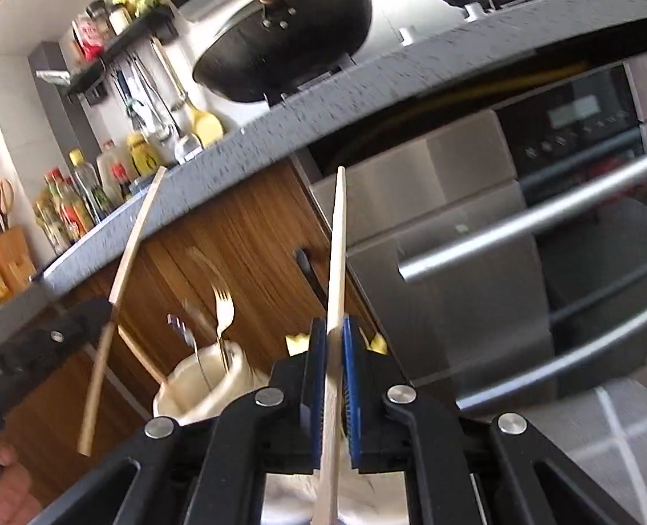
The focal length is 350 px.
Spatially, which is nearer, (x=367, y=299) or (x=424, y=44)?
(x=424, y=44)

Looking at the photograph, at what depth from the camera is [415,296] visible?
38.3 centimetres

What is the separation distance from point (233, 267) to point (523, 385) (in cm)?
38.9

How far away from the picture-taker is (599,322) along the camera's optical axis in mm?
372

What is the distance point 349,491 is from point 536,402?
409mm

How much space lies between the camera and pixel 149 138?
0.872 metres

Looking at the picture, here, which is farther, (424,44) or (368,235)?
(368,235)

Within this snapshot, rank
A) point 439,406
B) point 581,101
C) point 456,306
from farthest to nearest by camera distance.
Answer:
point 456,306, point 581,101, point 439,406

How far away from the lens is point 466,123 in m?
0.297

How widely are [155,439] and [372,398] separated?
0.052 meters

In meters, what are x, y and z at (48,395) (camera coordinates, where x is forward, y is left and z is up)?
(0.393, 0.429, -0.215)

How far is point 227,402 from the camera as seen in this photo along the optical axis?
0.197 metres

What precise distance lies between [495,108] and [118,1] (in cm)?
98.8

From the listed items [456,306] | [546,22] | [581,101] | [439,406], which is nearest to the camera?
[439,406]

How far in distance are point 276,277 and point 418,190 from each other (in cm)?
18.1

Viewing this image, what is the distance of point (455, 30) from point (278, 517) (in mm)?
435

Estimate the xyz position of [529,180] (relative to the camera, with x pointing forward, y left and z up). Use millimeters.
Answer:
(310, -212, 82)

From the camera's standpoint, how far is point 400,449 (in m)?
0.068

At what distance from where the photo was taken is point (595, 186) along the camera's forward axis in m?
0.261

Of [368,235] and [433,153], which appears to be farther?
[368,235]

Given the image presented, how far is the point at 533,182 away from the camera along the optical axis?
0.310 meters

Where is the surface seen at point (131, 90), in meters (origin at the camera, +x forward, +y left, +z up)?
(0.797, 0.548, 0.476)

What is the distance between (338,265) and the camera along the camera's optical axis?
0.151 meters
